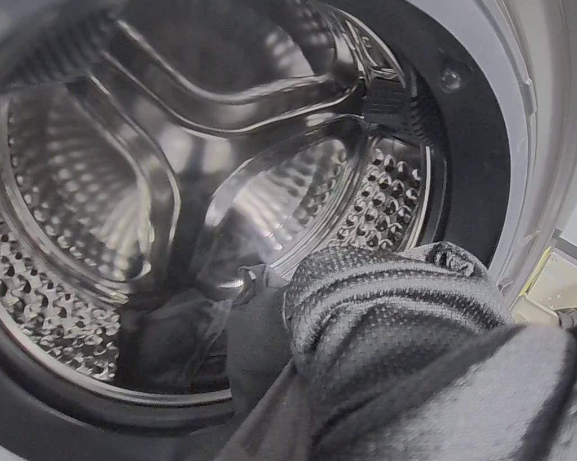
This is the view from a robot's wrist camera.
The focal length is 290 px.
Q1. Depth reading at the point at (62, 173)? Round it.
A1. Approximately 0.30 m.

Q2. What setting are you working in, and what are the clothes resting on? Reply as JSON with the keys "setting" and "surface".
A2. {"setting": "the open door of a front-loading washing machine or dryer", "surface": "the metal drum and the rim of its opening"}

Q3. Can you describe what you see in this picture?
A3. Dark and grey fabric items lie in and over the opening of a front-loading laundry machine with a shiny, perforated metal drum.

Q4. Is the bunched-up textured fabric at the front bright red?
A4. No, the textured fabric at the front is grey.

